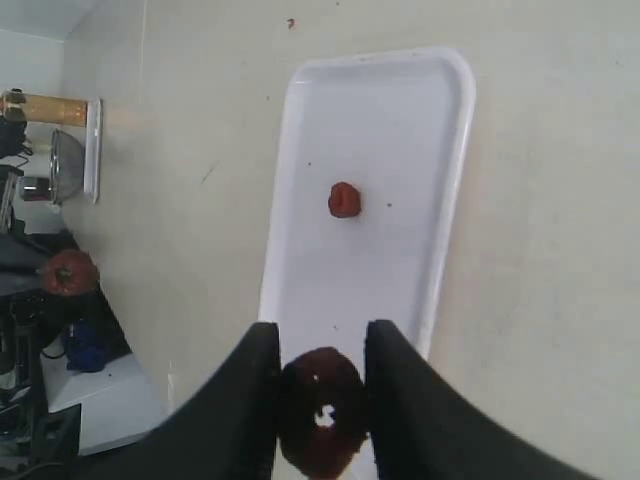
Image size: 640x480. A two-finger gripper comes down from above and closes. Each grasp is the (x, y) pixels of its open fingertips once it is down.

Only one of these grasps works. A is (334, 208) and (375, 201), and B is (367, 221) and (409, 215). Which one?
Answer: A

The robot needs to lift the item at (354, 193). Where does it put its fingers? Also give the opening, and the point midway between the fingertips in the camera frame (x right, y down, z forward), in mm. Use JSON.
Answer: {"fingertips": [[339, 227], [374, 194]], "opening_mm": 43, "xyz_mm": [25, -6, 326]}

